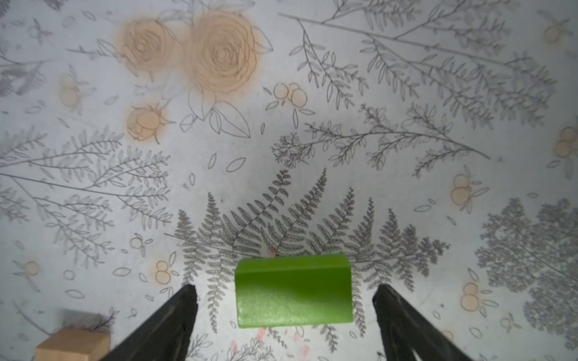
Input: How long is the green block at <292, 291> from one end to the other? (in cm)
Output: About 6.1 cm
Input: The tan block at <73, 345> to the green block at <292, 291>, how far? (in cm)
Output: About 12.6 cm
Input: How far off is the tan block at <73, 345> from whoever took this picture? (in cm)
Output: About 11.3 cm
